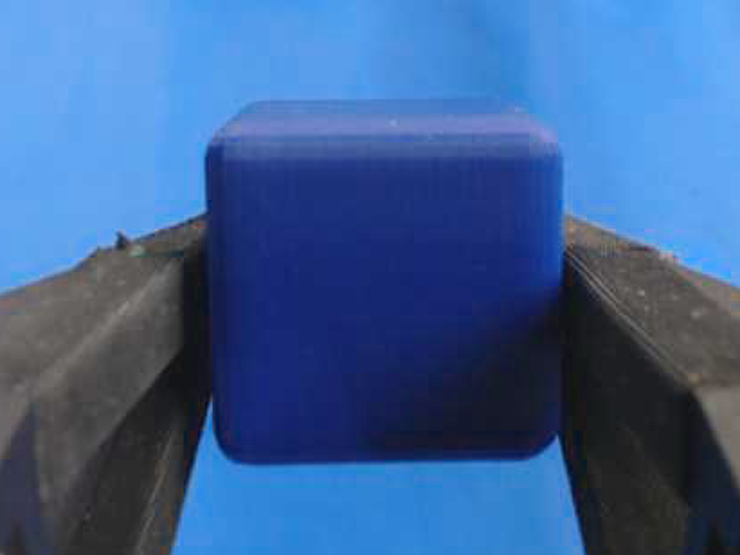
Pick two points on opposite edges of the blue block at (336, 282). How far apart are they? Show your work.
Physical size ≈ 4.2 cm
Edges: (207, 282), (560, 282)
Size in pixels = 560 - 207 = 353 px
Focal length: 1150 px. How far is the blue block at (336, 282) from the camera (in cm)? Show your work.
Depth = focal length * physical size / size in pixels = 1150 * 4.2 / 353 = 13.7 cm
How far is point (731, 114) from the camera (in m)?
0.50
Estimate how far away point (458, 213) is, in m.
0.13
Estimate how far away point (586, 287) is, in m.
0.13
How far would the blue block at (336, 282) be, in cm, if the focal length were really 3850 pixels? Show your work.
Depth = focal length * physical size / size in pixels = 3850 * 4.2 / 353 = 45.8 cm
